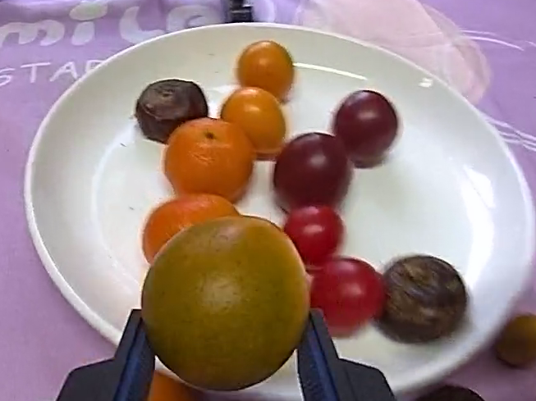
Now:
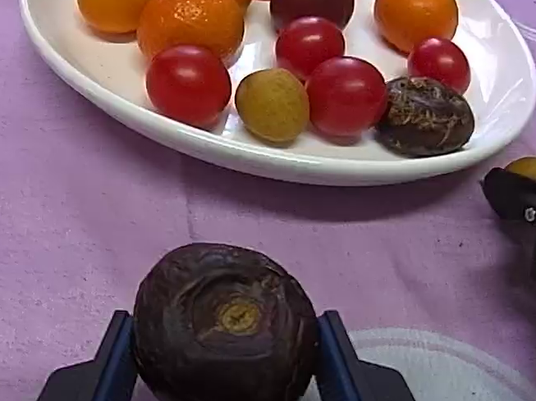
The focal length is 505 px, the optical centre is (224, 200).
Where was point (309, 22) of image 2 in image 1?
[310, 212]
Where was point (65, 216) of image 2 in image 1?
out of view
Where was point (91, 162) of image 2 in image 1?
hidden
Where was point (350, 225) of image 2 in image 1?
out of view
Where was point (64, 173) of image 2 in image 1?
hidden
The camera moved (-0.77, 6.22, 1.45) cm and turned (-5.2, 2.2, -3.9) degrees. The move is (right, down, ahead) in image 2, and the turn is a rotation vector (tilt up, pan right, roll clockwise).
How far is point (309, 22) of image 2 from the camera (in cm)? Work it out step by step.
In image 1: (310, 212)
Lens distortion: too large to triangulate
Estimated depth ~ 20.0 cm
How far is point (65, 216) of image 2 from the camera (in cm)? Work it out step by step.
In image 1: out of view, so can't triangulate
Estimated depth ~ 16.9 cm
